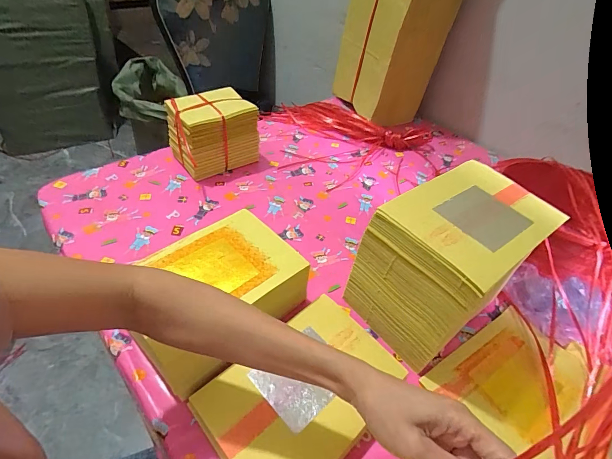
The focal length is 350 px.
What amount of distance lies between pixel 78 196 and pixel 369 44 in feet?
2.516

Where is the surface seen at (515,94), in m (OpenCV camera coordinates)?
(0.534, -0.343, 0.890)

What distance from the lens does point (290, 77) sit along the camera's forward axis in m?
1.473

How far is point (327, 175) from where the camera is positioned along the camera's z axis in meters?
0.817

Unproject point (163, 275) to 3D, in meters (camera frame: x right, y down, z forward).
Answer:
(-0.133, 0.043, 0.327)

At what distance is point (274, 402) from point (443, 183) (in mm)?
367

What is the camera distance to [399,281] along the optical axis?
1.507 ft

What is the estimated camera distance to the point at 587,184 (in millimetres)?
659

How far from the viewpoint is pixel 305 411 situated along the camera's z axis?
41.3 centimetres

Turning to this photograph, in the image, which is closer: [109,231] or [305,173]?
[109,231]

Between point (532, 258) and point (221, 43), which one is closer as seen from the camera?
point (532, 258)

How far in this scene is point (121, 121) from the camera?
210.1 centimetres

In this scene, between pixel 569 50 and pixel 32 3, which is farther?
pixel 32 3

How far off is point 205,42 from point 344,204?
99.6cm

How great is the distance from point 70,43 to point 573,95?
208.3 cm

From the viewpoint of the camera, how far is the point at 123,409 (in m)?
1.098

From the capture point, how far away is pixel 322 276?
2.013 feet

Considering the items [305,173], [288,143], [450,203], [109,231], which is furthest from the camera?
[288,143]

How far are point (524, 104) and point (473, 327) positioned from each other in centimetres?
64.1

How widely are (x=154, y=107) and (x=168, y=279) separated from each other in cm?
128.7

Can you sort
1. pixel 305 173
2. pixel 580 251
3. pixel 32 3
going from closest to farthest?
pixel 580 251 < pixel 305 173 < pixel 32 3

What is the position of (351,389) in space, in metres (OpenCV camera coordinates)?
(0.038, 0.134, 0.294)

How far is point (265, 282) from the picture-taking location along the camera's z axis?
1.535 feet
